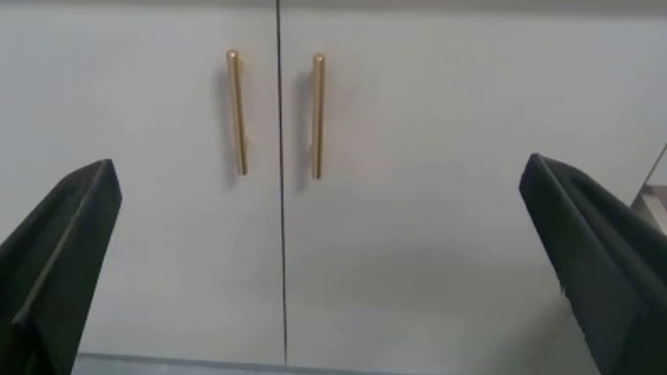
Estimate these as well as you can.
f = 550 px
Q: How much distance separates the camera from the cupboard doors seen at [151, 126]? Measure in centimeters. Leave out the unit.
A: 58.1
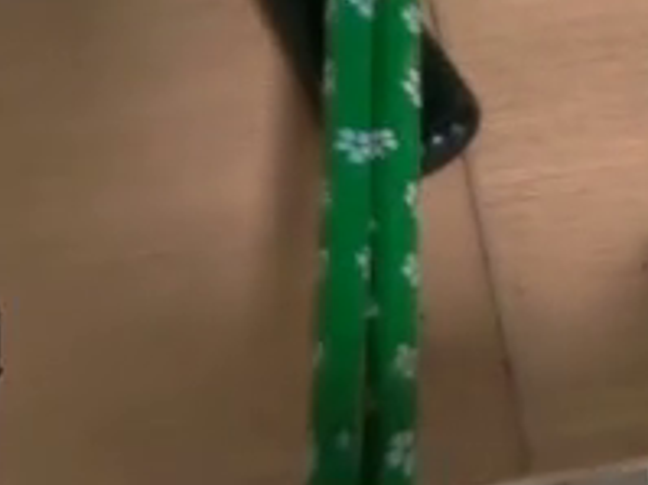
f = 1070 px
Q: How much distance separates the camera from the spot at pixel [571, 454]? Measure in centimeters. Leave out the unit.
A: 18.0
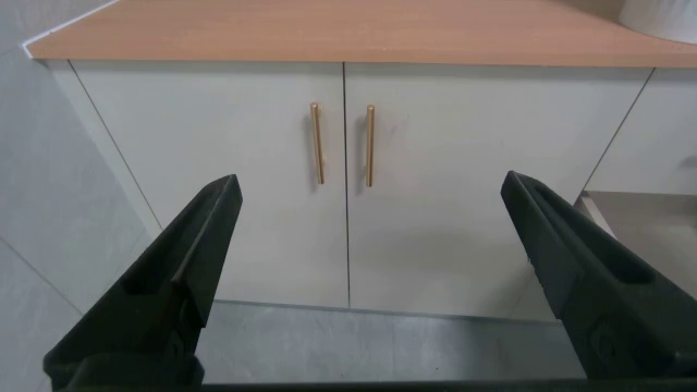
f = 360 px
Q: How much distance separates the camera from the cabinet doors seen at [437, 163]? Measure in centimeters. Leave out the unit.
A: 58.8
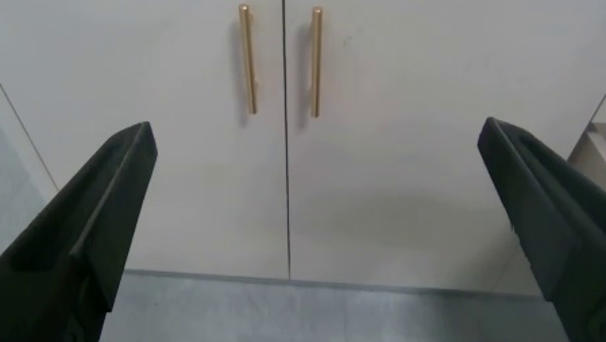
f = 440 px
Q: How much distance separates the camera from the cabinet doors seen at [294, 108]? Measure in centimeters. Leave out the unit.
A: 59.7
